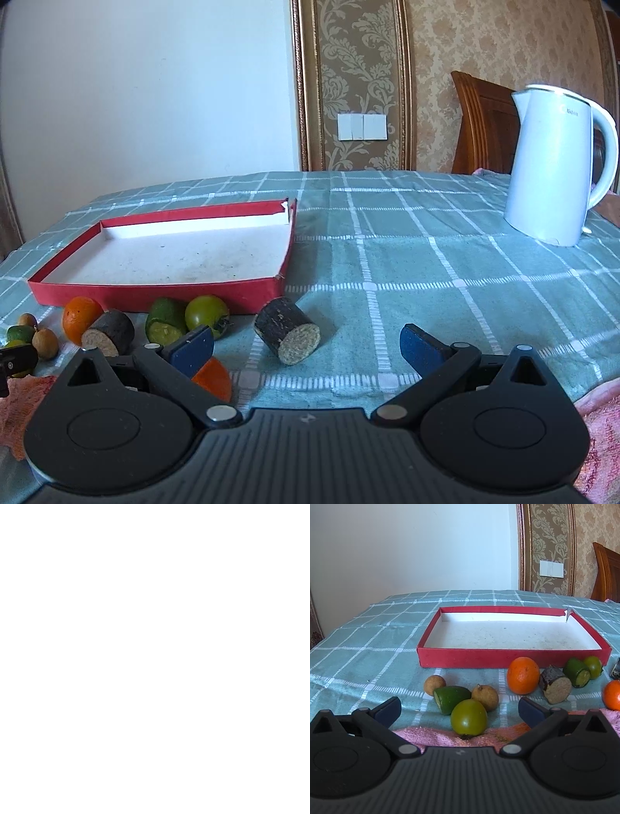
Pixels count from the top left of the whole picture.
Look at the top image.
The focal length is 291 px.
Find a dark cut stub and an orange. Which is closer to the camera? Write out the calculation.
Dark cut stub: pixel (289, 335), depth: about 17.0 cm
Orange: pixel (213, 378), depth: about 14.1 cm
Depths: 14.1 < 17.0
Closer: orange
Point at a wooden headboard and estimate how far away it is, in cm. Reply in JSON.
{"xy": [484, 124], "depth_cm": 86.6}
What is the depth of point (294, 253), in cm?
31.8
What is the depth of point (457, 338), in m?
0.189
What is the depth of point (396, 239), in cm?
33.7
